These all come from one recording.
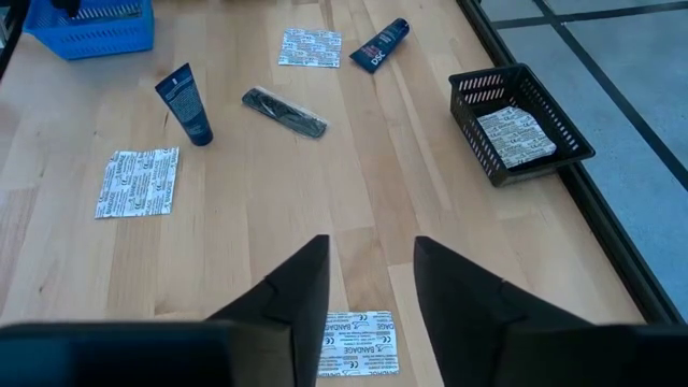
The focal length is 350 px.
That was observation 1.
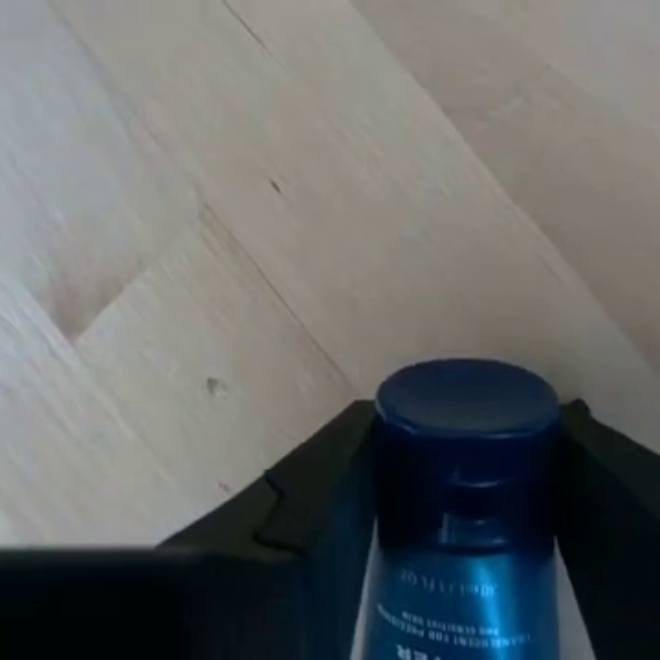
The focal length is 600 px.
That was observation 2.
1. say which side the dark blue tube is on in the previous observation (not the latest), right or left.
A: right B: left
B: left
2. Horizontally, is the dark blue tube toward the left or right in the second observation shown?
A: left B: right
B: right
